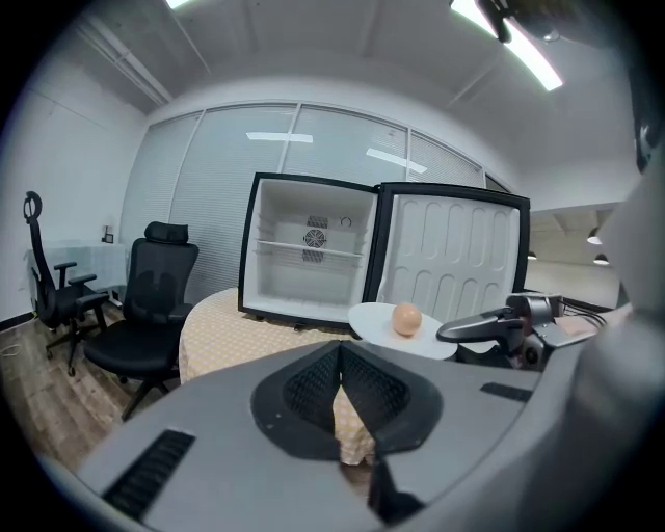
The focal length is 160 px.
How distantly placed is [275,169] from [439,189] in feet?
4.203

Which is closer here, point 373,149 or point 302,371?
point 302,371

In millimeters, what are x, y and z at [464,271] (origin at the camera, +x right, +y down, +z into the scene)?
(323, 15, 325)

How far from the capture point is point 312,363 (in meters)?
0.076

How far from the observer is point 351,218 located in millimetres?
667

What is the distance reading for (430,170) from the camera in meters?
1.295

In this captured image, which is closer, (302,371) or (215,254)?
(302,371)

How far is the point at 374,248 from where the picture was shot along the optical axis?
435 millimetres

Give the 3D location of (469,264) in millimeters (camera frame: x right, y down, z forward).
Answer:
(333, -3, 320)

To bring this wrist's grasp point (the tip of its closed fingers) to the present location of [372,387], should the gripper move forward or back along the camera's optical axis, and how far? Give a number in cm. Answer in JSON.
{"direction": "back", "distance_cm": 3.8}

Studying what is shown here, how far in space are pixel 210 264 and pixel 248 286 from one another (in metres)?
1.037

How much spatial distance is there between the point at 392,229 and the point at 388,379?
0.391 metres

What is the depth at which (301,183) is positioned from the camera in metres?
0.449

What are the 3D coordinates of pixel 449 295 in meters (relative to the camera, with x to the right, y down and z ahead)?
(0.290, 0.076, 0.343)

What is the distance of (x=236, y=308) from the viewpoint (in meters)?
0.538

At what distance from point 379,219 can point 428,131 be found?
182.9 cm

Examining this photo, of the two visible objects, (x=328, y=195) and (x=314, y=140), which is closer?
(x=328, y=195)

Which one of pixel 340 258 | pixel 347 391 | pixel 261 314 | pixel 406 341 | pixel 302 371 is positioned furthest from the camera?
pixel 340 258

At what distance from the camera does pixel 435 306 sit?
0.359m

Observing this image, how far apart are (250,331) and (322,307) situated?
26.5 cm

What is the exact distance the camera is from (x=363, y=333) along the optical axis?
173mm

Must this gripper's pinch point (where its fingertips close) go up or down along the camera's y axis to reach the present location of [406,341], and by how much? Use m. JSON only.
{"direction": "down", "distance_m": 0.041}

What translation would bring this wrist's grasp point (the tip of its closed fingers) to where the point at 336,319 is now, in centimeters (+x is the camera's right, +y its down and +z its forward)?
(-0.4, 12.2, 38.4)

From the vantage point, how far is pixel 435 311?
1.174 ft

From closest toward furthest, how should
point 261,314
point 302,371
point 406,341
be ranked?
point 302,371
point 406,341
point 261,314

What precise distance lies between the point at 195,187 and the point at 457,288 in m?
1.945

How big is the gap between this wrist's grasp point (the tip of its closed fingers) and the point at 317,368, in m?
0.036
